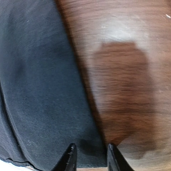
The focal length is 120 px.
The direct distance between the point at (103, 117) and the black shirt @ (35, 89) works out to 6.2 centimetres.
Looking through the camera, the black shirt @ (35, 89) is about 10.0 centimetres away.
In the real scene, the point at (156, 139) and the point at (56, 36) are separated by 11.4 centimetres, point to point.
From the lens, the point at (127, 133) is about 8.7 centimetres away.
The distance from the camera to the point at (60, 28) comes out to 8.2 centimetres.
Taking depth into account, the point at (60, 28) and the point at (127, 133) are 9.7 centimetres apart.
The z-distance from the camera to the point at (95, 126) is 9.3 centimetres.
